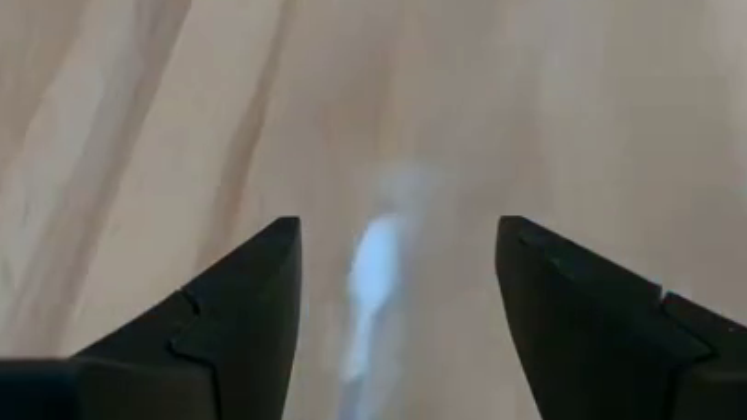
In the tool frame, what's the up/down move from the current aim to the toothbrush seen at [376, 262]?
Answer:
Just 61 mm down.
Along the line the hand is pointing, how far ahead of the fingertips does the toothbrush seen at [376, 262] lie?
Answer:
Roughly 88 mm ahead of the tips.
